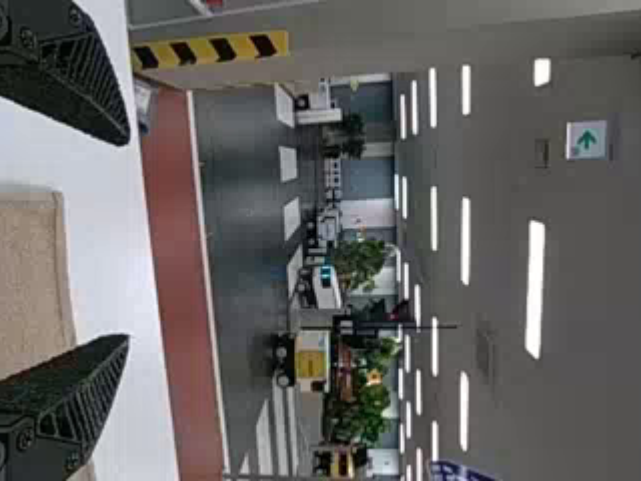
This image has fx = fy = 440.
Operator: Tell me the distance from the viewpoint to point (x=191, y=295). Reply in plain English.
Robot: Looks like 2.88 metres.
Operator: Tell me the distance from the viewpoint to point (x=575, y=319). Reply in plain English.
Robot: Looks like 3.37 metres.
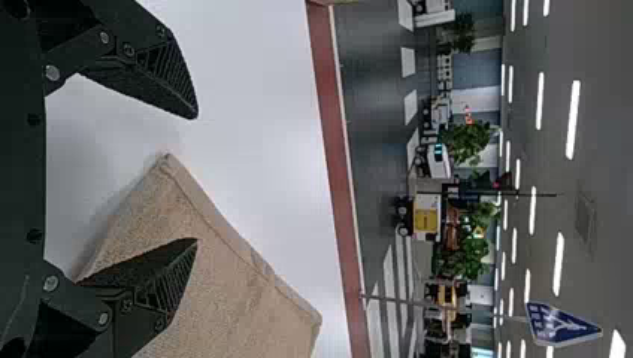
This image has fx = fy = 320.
Operator: Tell me the distance from the viewpoint to point (x=538, y=151). Reply in plain English.
Robot: Looks like 7.44 metres.
Operator: Tell me the distance from the viewpoint to point (x=554, y=20). Reply in plain English.
Robot: Looks like 6.17 metres.
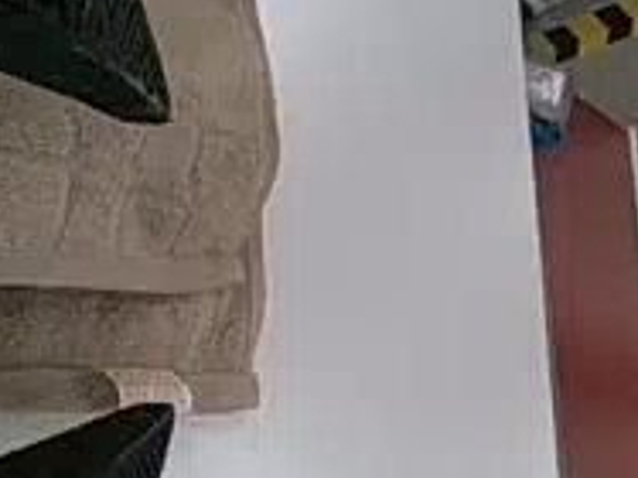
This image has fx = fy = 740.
Operator: Tell me the distance from the viewpoint to point (x=298, y=370). Reply in plain English.
Robot: Looks like 0.34 metres.
Operator: Tell me the distance from the viewpoint to point (x=486, y=257). Reply in plain English.
Robot: Looks like 0.47 metres.
